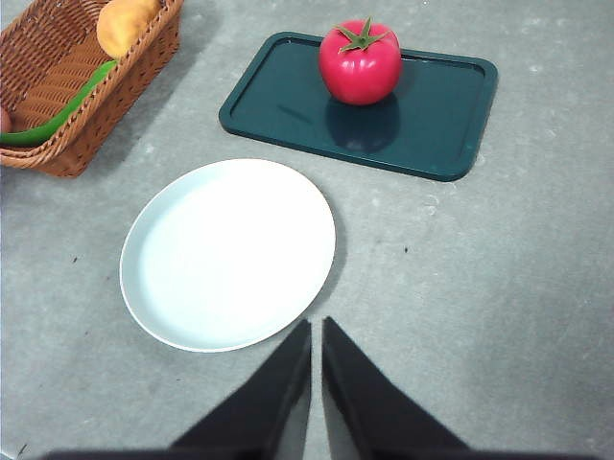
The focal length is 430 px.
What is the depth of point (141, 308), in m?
0.350
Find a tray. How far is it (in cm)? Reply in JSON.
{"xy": [432, 126], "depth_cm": 42.3}
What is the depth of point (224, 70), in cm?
51.8
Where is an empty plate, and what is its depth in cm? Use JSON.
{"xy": [228, 251], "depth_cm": 38.1}
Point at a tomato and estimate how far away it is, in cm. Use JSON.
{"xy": [360, 62], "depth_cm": 39.8}
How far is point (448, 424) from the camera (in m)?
0.292
